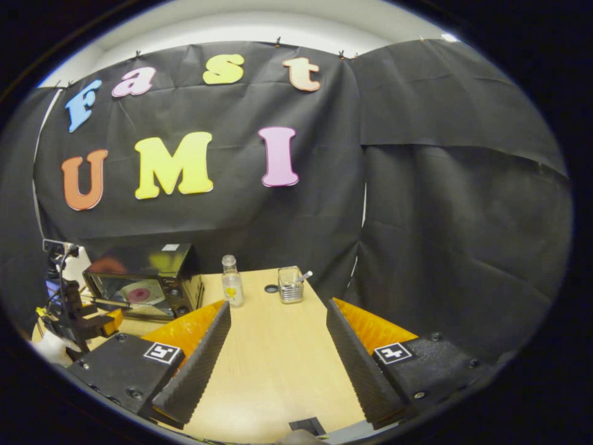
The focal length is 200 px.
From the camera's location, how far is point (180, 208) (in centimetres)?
70.2

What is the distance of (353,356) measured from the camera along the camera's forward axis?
78mm

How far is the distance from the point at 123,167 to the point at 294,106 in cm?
79.9

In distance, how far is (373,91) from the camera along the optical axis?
0.72 m

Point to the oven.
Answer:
[144, 281]

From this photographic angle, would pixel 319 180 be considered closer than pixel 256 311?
No

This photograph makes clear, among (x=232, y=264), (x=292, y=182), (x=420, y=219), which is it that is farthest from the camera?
(x=292, y=182)

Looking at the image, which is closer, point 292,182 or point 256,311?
point 256,311

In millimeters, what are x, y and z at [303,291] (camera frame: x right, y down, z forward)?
(29, 274, 656)

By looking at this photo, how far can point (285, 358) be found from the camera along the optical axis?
0.36 m

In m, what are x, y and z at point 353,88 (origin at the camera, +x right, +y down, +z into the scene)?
(0.331, -0.815, 0.798)

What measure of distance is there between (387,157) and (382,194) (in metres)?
0.19

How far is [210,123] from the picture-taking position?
26.33 inches

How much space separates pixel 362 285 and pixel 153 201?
109.4cm

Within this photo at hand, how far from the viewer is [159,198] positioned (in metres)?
0.66

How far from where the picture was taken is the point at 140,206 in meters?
0.61

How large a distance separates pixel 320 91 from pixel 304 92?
3.14 inches

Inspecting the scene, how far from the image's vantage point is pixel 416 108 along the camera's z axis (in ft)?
1.78
